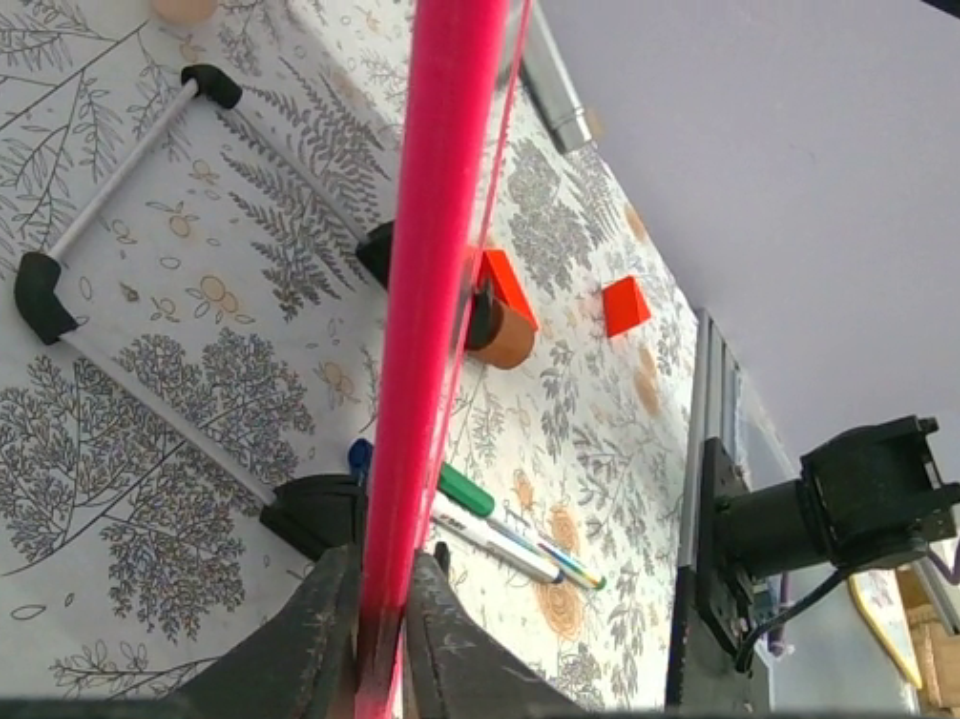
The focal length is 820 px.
In the left-right direction, the white marker near (459, 523) is displaced from the claw by 3.2 centimeters right.
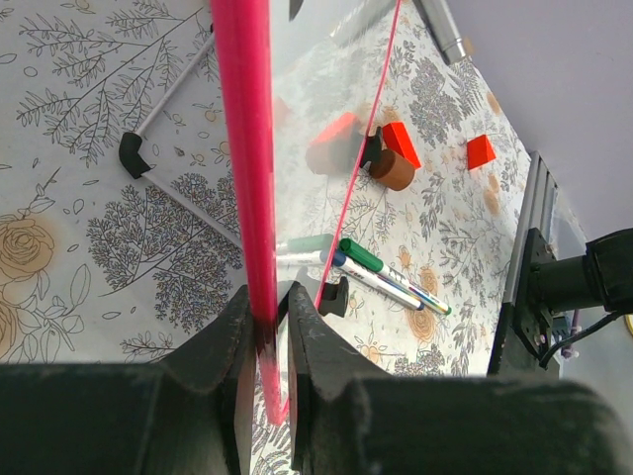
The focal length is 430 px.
In the left-right direction, the marker near (359, 254) is displaced from the claw by 6.5 centimeters right.
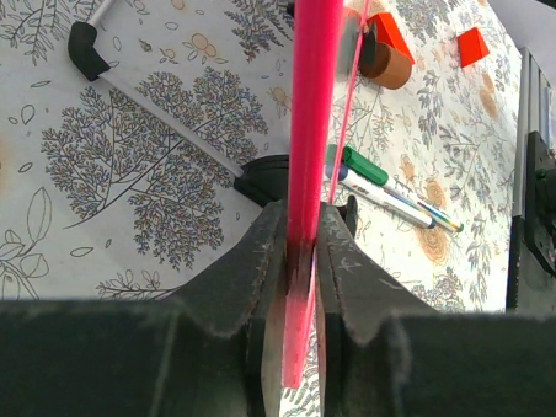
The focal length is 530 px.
In the left-right direction, the marker near (352, 181) is displaced from the claw by 3.1 centimeters right.
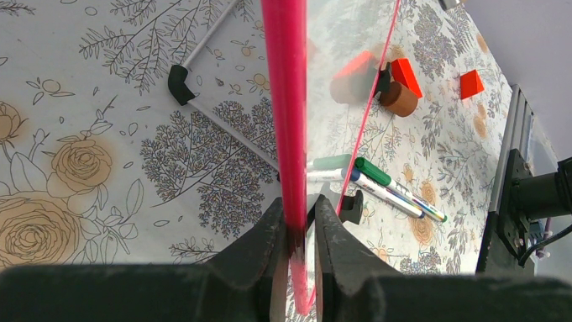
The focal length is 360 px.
In the left-right direction, the marker near (366, 167) is displaced from the claw by 5.6 centimeters right.
